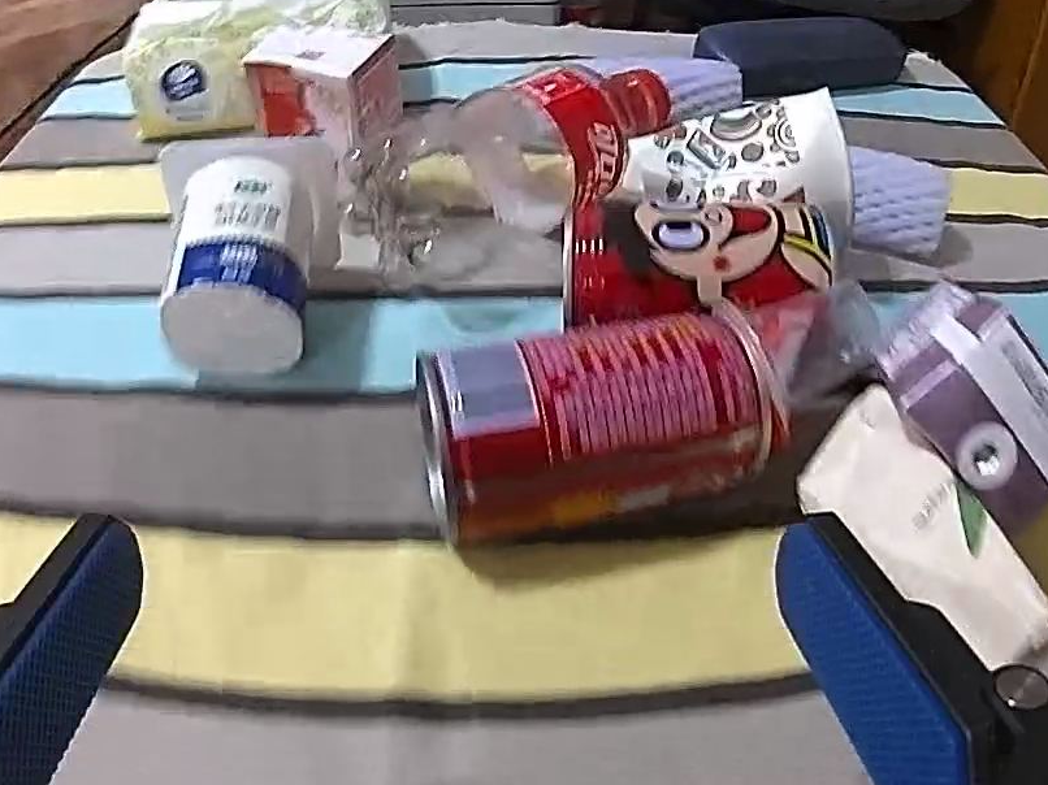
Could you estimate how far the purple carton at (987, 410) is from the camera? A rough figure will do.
15 centimeters
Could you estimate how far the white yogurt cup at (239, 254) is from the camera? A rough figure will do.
23 centimeters
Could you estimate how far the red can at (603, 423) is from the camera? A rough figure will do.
18 centimeters
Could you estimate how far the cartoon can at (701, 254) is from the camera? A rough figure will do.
23 centimeters
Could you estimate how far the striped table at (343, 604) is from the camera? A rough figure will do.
19 centimeters
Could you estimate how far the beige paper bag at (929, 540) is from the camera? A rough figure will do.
15 centimeters
